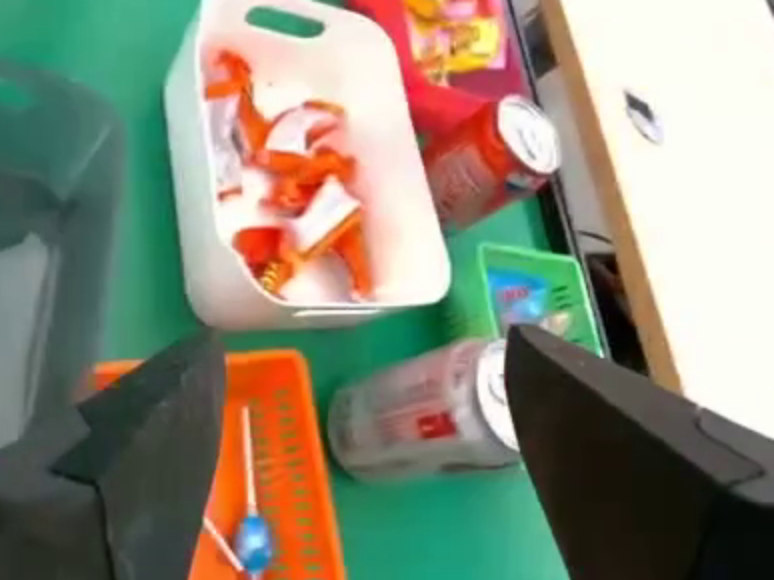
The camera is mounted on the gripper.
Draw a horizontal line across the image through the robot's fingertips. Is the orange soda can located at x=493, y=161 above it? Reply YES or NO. YES
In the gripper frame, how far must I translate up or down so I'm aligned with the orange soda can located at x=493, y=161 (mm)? down by 31 mm
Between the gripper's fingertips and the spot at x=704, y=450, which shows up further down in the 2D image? the spot at x=704, y=450
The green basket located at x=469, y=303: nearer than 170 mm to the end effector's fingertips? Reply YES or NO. NO
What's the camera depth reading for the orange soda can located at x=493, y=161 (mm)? approximately 393 mm
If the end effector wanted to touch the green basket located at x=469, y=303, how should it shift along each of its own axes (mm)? right by 98 mm / down by 134 mm / forward by 307 mm
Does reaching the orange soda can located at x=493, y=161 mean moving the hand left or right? right
